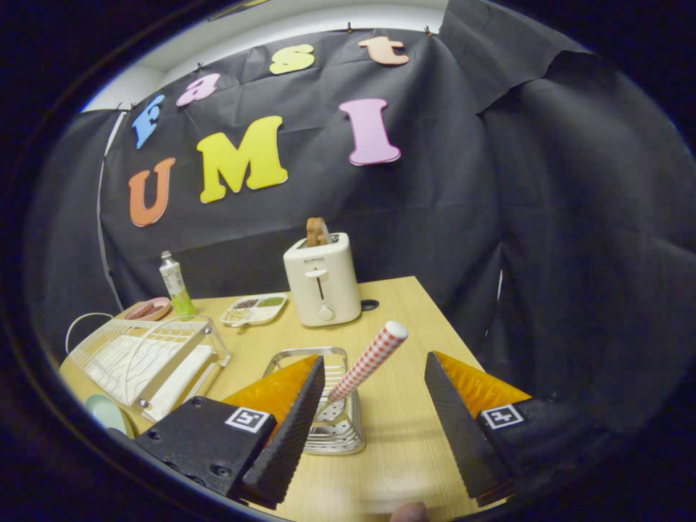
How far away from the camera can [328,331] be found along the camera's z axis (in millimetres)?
397

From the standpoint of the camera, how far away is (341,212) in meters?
0.665

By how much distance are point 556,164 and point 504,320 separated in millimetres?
589

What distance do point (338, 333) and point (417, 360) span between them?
0.505 ft

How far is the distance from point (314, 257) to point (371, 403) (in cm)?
26.5

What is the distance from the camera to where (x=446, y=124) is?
564mm

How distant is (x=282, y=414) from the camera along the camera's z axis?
77 millimetres

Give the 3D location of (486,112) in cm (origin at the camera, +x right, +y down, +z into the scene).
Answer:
(42.3, -57.0, 50.0)

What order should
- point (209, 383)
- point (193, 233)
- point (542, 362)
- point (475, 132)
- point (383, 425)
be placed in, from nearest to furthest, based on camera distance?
point (383, 425) → point (209, 383) → point (542, 362) → point (475, 132) → point (193, 233)

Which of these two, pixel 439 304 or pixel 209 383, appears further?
pixel 439 304

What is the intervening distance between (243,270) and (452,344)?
0.652 m

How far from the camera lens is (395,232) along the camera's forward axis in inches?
26.35

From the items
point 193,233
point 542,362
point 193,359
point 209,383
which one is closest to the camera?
point 209,383

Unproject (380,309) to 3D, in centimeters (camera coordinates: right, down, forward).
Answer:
(6.3, 11.1, 45.6)

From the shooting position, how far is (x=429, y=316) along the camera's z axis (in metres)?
0.395

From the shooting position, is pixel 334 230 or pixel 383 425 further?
pixel 334 230

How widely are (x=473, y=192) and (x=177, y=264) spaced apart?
89.5 centimetres

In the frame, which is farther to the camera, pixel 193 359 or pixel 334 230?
pixel 334 230

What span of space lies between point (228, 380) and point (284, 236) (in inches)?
19.78

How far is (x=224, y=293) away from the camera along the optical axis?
28.62 inches

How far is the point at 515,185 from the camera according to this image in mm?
503

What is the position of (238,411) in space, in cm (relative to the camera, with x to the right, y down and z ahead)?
(-4.7, 6.8, 6.6)

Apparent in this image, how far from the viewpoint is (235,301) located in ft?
2.061
